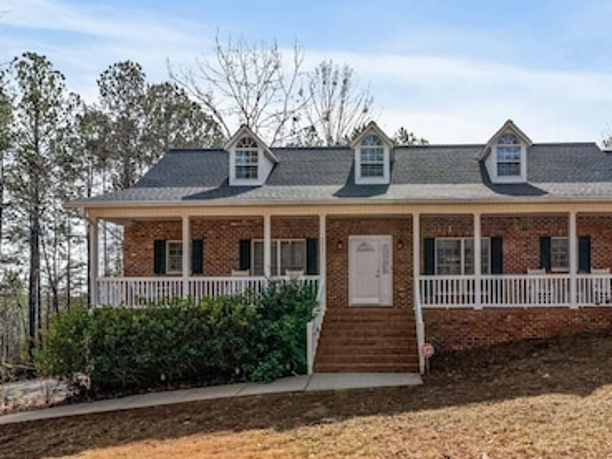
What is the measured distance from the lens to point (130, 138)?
27.0 metres

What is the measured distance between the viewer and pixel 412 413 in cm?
761

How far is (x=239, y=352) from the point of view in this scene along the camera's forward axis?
37.6 feet

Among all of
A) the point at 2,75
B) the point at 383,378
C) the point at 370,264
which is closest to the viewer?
the point at 383,378

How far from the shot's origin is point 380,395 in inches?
360

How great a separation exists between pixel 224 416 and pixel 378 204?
6.62 m

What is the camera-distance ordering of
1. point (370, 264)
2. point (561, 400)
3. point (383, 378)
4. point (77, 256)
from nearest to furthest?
point (561, 400) < point (383, 378) < point (370, 264) < point (77, 256)

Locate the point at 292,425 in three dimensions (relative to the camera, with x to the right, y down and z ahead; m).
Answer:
(-0.17, 2.81, 7.63)

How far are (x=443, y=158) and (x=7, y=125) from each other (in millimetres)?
17158

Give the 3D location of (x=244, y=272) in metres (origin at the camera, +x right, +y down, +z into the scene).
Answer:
(-1.67, 1.25, 15.53)

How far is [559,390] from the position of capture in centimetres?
796

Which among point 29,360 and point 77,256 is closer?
point 29,360

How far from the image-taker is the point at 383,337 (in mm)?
12462

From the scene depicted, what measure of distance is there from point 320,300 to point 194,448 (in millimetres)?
6764

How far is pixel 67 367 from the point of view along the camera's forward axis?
469 inches

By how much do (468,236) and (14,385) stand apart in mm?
12476

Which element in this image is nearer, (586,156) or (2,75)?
(586,156)

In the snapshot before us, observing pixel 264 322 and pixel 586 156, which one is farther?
pixel 586 156

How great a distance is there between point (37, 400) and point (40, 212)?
47.9ft

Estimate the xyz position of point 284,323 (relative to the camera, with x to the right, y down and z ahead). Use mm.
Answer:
(-419, 2038, 11551)

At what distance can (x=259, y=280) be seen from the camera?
1393cm

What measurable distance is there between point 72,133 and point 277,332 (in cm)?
1748

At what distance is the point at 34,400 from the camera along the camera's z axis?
1253 cm
